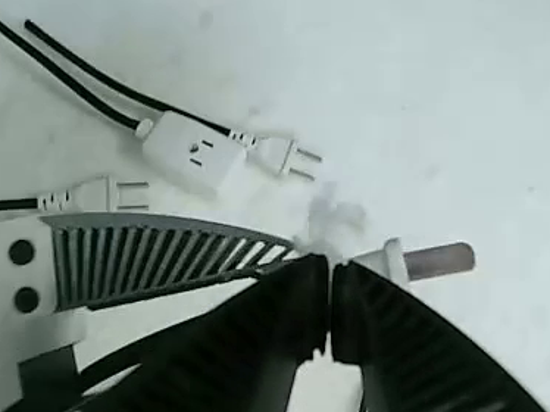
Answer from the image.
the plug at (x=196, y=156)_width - 3.3 cm
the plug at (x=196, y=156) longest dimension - 5.6 cm
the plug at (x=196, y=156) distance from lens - 34.7 cm
